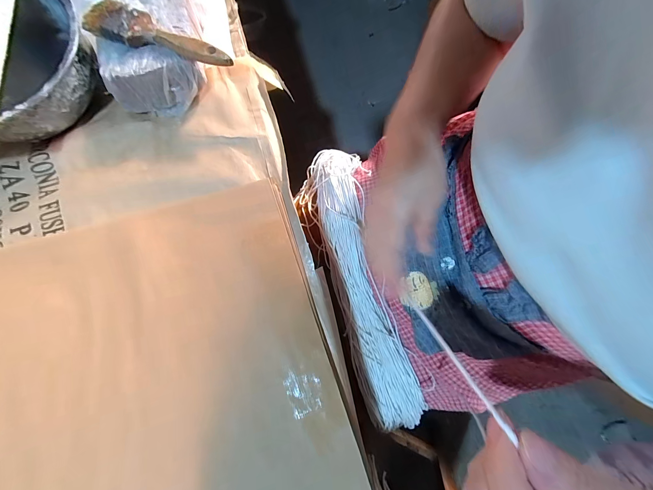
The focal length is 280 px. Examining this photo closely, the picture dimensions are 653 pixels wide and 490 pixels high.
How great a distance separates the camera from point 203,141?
0.371m

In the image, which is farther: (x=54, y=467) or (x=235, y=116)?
(x=235, y=116)

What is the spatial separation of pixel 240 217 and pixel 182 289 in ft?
0.340

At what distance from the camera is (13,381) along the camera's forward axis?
26.5cm

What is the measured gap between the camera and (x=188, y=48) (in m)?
0.320

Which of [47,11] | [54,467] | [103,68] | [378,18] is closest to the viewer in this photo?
[54,467]

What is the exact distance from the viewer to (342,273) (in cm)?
44.7

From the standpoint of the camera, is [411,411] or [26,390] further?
[411,411]

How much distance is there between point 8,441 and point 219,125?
0.388 m

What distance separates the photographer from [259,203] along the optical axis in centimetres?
34.0

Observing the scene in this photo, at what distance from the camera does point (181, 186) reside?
35.5 cm

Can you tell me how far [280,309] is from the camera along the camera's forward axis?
31.9 centimetres

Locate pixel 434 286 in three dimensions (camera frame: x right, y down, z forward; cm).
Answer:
(10.9, 4.2, 28.2)

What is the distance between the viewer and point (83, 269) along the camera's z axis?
0.971ft

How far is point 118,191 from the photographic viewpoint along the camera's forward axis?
360mm

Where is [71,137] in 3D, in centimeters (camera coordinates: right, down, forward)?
(-34.4, -14.5, 37.7)

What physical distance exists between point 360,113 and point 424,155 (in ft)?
3.345

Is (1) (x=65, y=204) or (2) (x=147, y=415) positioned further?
(1) (x=65, y=204)

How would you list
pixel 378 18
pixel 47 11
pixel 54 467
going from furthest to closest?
pixel 378 18 > pixel 47 11 > pixel 54 467

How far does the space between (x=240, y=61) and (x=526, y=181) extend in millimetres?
399

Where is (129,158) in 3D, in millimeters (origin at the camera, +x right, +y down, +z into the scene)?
(-261, -115, 369)

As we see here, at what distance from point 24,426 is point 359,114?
3.928 ft

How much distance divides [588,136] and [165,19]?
1.490 feet
